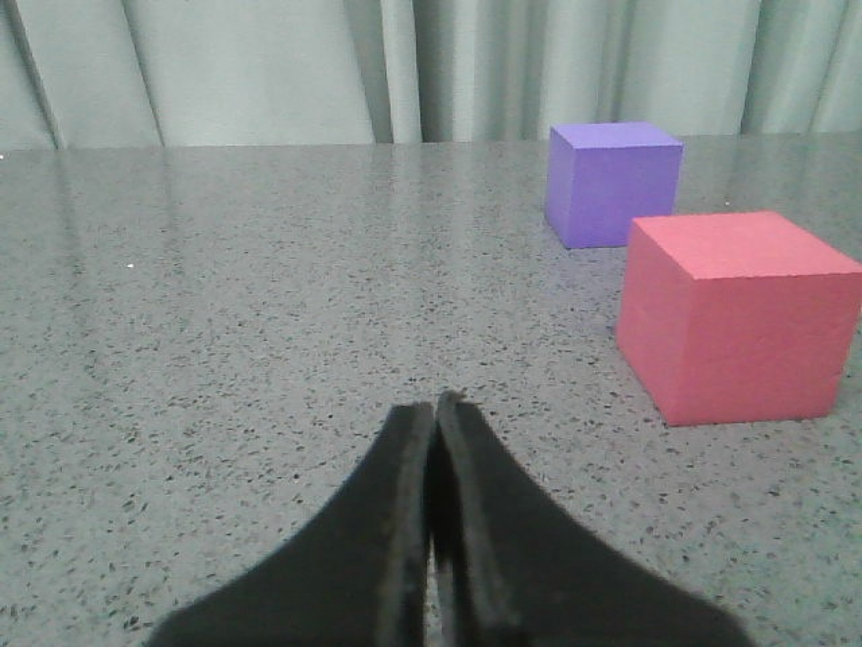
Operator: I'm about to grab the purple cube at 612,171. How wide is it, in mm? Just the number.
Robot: 79
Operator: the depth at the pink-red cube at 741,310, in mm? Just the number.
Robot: 221
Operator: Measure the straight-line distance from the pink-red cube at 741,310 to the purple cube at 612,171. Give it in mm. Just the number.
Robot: 164
